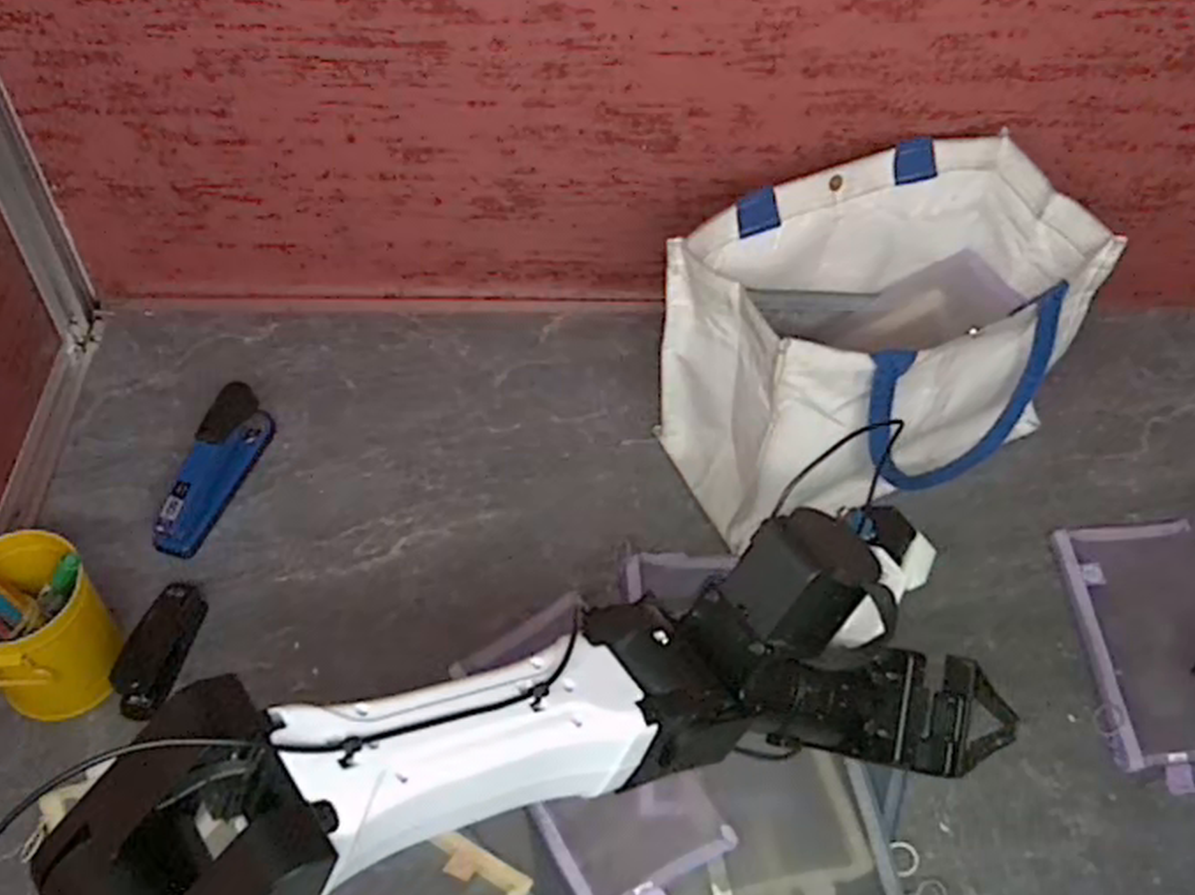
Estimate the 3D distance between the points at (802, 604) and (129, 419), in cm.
74.7
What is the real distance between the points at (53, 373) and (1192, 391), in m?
1.08
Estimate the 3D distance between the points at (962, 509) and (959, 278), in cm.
20.1
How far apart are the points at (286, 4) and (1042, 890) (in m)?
0.87
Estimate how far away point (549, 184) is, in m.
1.14
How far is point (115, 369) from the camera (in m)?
1.19
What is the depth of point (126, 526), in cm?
107.2
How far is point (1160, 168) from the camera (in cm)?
113.7
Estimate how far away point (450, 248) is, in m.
1.21
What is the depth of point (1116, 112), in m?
1.09
